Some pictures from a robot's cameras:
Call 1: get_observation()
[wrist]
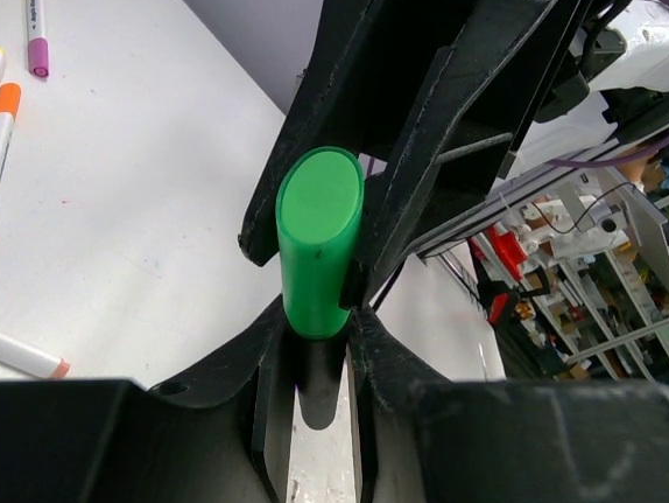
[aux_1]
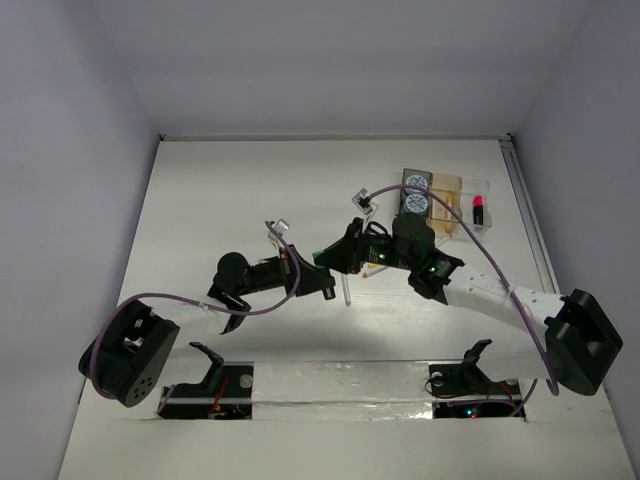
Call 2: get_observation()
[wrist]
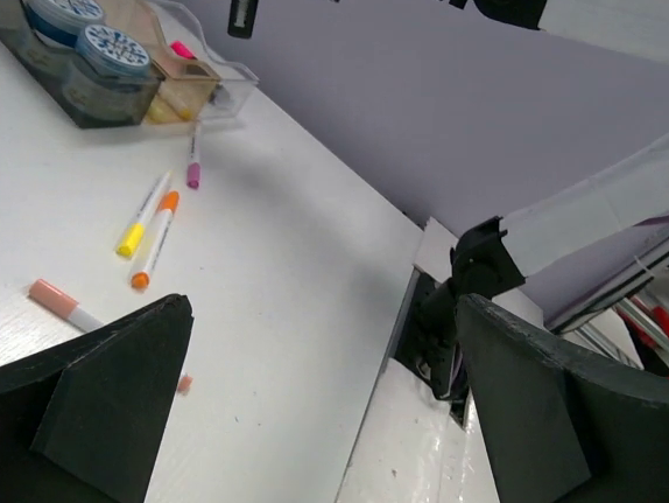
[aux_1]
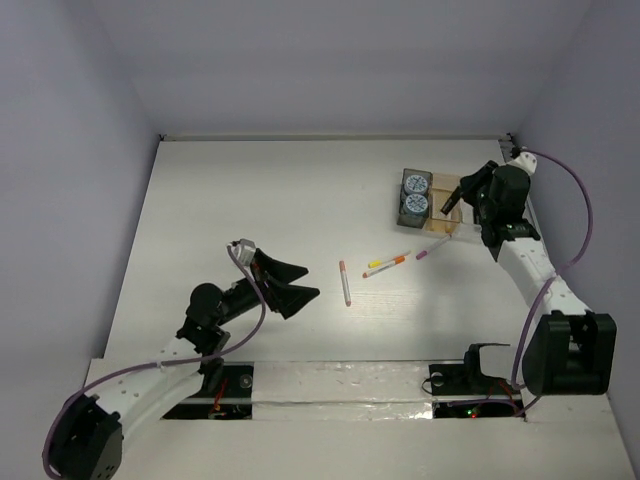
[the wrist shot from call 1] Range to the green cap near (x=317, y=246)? 8.3 cm
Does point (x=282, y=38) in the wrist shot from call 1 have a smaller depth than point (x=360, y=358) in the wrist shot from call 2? No
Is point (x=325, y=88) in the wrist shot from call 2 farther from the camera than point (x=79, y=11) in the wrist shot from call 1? Yes
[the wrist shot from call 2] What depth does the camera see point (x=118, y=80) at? 42.1 cm
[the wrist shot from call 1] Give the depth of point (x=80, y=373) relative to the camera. 26.4 cm
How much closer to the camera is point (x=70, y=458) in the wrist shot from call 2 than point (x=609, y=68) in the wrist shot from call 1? 21.4 cm
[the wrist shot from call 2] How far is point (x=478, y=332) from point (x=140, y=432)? 9.4 cm
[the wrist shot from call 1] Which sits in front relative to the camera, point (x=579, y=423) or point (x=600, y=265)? Point (x=579, y=423)
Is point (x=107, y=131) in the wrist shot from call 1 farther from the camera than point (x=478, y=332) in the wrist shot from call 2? Yes
